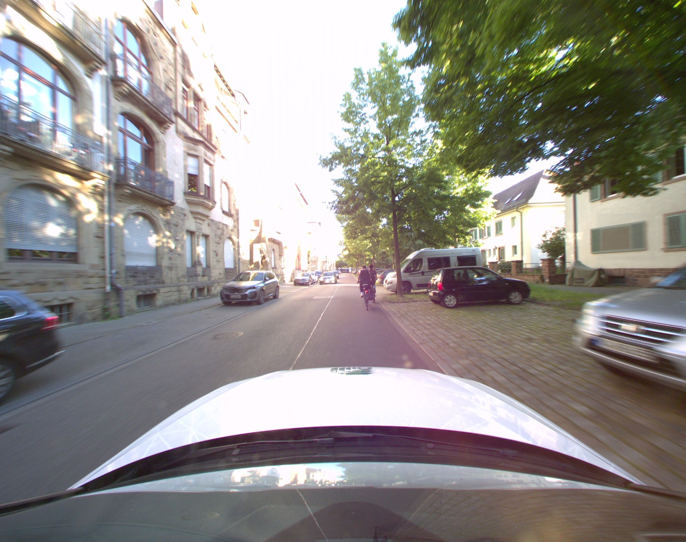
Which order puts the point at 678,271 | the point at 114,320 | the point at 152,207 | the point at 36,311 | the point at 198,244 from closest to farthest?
1. the point at 678,271
2. the point at 36,311
3. the point at 114,320
4. the point at 152,207
5. the point at 198,244

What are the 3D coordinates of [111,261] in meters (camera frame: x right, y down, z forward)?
(-8.02, -0.26, 8.70)

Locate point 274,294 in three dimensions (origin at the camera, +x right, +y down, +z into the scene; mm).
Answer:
(-4201, 1436, 14747)

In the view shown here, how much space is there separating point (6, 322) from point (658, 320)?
24.0ft

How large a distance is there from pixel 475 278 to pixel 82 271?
44.2 feet

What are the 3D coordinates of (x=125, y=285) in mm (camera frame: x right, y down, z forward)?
(-8066, 566, 9291)

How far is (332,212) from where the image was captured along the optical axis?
36.7 feet

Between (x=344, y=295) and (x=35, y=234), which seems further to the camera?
(x=344, y=295)

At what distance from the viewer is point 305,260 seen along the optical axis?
4869 centimetres

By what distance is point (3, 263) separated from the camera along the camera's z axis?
19.9 ft

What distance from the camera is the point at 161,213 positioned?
11.2 meters

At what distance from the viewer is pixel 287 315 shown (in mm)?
8913

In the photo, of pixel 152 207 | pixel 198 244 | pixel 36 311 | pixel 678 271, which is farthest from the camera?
pixel 198 244

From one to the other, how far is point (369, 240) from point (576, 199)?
1423cm

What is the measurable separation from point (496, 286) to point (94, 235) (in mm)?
13447

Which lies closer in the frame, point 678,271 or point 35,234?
point 678,271

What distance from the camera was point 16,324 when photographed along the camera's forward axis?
3.34 metres

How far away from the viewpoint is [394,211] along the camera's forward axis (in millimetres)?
12169

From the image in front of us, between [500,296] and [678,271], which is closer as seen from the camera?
[678,271]

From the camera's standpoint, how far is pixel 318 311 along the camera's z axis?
9.43 metres

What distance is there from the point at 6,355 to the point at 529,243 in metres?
28.2

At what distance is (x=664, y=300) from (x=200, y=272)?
1615cm

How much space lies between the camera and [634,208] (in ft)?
39.4
